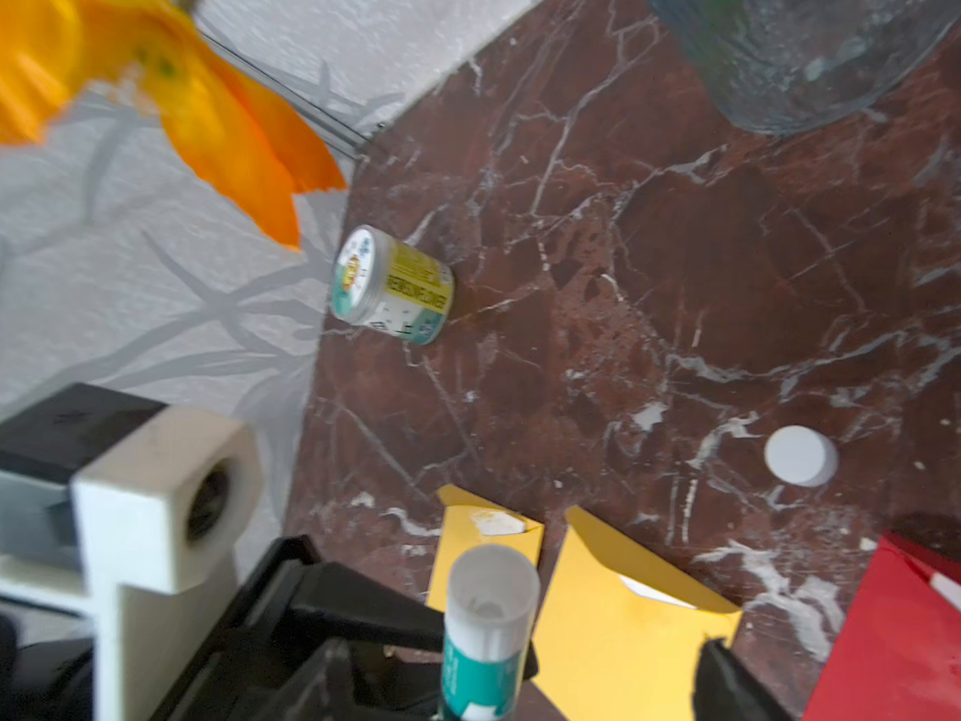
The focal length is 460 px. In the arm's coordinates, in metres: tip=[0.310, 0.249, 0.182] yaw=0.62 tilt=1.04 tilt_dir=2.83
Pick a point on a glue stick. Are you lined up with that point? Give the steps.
Glue stick: pixel (488, 635)
Going straight down, the gripper lands at: (792, 601)
Error right in the picture ~ -0.017 m
Error up in the picture ~ 0.001 m
Picture right, in the arm's axes = (cos(yaw), sin(yaw)) = (cos(0.62), sin(0.62)) = (0.814, 0.581)
Picture up, in the arm's axes = (-sin(yaw), cos(yaw)) = (-0.581, 0.814)
Move = error right * picture right + error up * picture up = -0.017 * (0.814, 0.581) + 0.001 * (-0.581, 0.814) = (-0.014, -0.009) m
Target = tip + move = (0.310, 0.249) + (-0.014, -0.009) = (0.296, 0.240) m
Distance to move = sqrt((-0.014)**2 + (-0.009)**2) = 0.017 m
Lined up (within 0.02 m)? 0.017 < 0.02, so yes
